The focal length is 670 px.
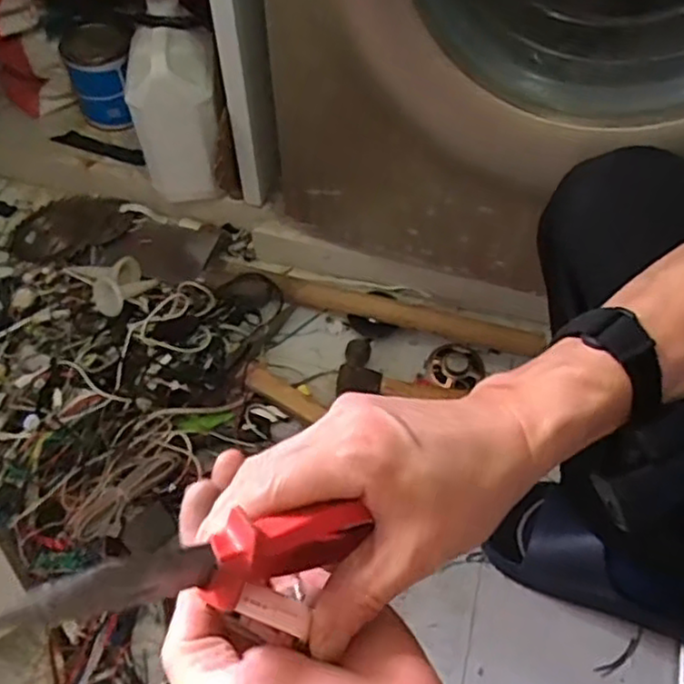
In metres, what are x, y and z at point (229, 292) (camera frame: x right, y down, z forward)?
(-0.141, -0.064, 0.855)

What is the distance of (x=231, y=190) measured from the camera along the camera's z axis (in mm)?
904

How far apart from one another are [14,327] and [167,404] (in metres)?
0.25

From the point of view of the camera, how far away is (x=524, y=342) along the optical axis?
835 millimetres

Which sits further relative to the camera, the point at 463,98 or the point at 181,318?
the point at 181,318

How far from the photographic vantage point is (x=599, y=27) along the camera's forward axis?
0.59m

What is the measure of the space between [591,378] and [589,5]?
822 millimetres

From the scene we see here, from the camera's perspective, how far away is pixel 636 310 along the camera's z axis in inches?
12.95

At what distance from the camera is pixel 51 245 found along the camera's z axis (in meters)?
0.96

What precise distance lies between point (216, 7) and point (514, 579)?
68.4 centimetres

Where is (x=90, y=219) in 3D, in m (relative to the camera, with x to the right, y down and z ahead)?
(-0.359, -0.177, 0.967)

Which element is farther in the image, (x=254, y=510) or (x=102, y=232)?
(x=102, y=232)

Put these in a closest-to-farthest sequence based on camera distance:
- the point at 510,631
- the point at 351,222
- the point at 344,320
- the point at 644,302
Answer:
1. the point at 644,302
2. the point at 510,631
3. the point at 351,222
4. the point at 344,320

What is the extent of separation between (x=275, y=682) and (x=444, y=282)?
2.218ft

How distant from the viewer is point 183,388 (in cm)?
81.3

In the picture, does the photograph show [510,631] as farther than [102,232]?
No

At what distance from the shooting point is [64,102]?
39.21 inches

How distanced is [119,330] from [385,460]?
608 millimetres

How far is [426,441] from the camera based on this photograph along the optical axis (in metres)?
0.29

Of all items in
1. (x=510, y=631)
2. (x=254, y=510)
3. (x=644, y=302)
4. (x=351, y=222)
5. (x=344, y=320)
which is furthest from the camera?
(x=344, y=320)

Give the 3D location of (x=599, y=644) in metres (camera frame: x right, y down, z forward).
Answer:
(0.270, 0.313, 0.725)

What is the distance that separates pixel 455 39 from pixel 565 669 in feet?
2.07

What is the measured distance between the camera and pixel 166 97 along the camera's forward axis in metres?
0.78
